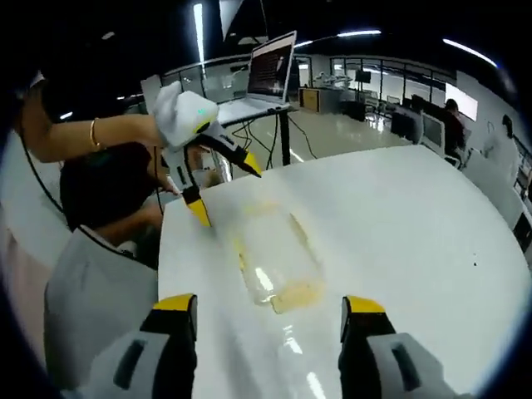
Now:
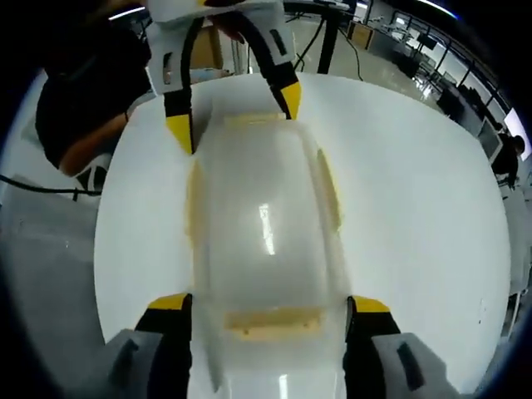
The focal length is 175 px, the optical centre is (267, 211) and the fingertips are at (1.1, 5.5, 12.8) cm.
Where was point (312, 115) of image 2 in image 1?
[283, 197]
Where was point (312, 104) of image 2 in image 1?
[282, 190]
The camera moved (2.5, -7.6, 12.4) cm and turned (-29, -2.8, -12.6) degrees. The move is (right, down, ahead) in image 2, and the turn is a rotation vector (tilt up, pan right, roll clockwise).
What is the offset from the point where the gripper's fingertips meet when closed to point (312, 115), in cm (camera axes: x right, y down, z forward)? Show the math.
In image 1: (283, 197)
Lens distortion: too large to triangulate
Estimated depth ~ 17.7 cm
Right of the camera ~ 5.3 cm
Down from the camera ~ -11.3 cm
From the fingertips = (right, down, depth) - fingertips = (5.3, -11.3, 17.7) - (1.1, 5.5, 12.8) = (4.2, -16.8, 4.9) cm
Between the fingers? no
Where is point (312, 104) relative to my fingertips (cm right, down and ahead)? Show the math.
In image 1: (282, 190)
Lens distortion: too large to triangulate
Estimated depth ~ 18.5 cm
Right of the camera ~ 5.6 cm
Down from the camera ~ -13.6 cm
From the fingertips = (right, down, depth) - fingertips = (5.6, -13.6, 18.5) - (1.1, 5.5, 12.8) = (4.5, -19.1, 5.7) cm
Between the fingers? no
